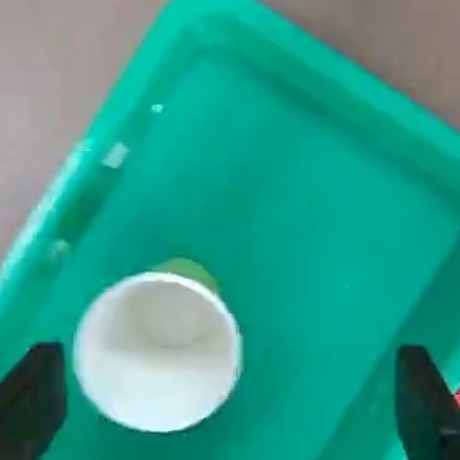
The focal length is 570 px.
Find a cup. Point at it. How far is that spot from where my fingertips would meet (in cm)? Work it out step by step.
Where the fingertips would meet: pixel (233, 353), depth ≈ 15.6 cm
Cup: pixel (179, 386), depth ≈ 26.3 cm
Forward = object depth − fingertip depth = 26.3 − 15.6 = 10.7 cm
Right of the fingertips ≈ -3.1 cm
Down from the fingertips ≈ 5.1 cm
Total distance = √(forward² + right² + down²) = √(10.7² + (-3.1)² + 5.1²) = 12.3 cm
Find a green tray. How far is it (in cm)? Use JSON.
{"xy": [356, 231], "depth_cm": 35.6}
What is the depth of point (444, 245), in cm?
35.8
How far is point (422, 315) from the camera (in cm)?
35.5
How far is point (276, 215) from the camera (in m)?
0.353
